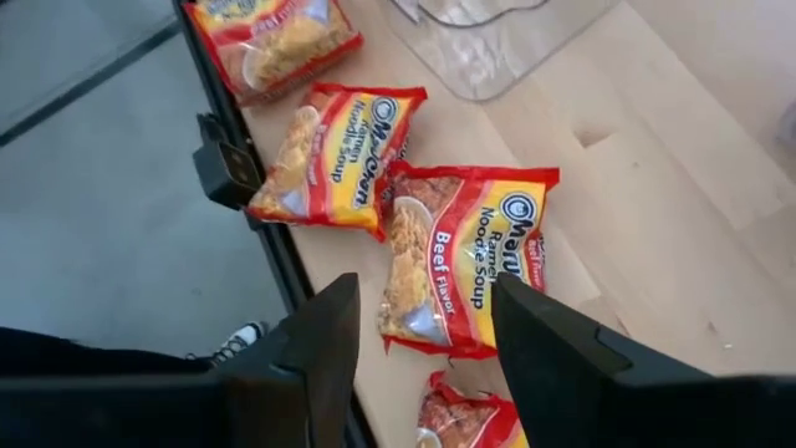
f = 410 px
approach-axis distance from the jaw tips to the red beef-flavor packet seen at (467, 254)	14.1 cm
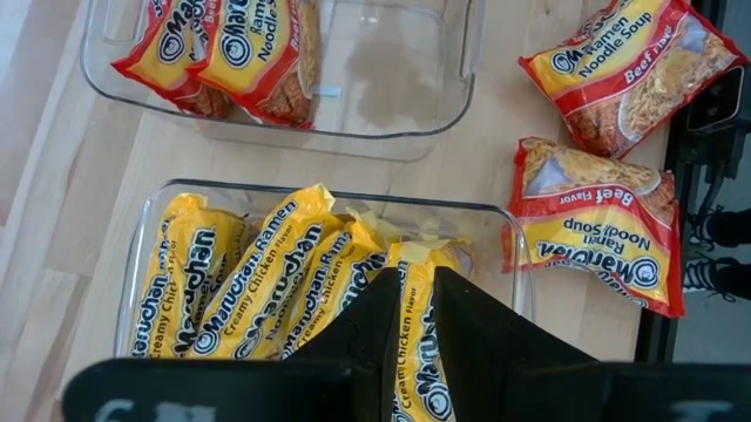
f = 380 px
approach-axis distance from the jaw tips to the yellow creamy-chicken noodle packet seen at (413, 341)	8.7 cm
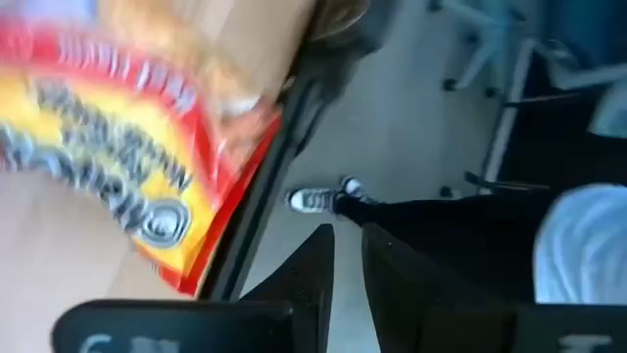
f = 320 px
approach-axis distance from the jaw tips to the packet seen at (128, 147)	3.2 cm
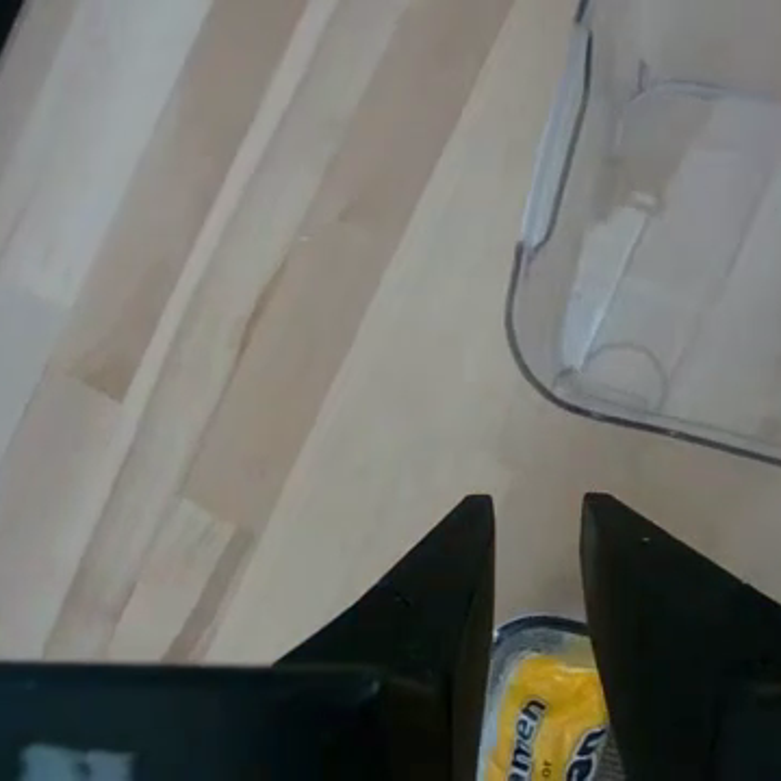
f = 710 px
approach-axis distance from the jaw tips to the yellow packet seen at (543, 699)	6.5 cm
